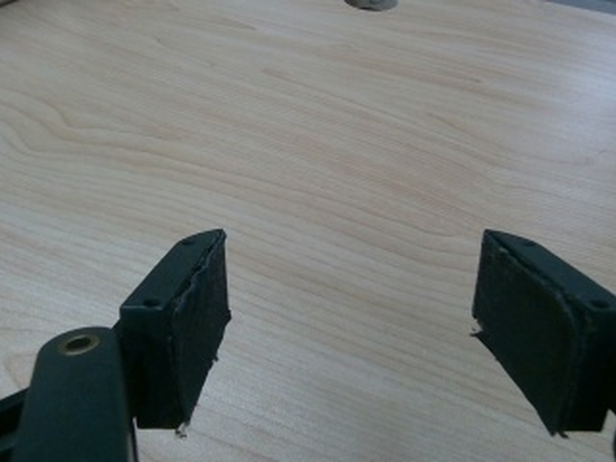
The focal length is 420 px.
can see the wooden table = Yes.
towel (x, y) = Not in this picture.
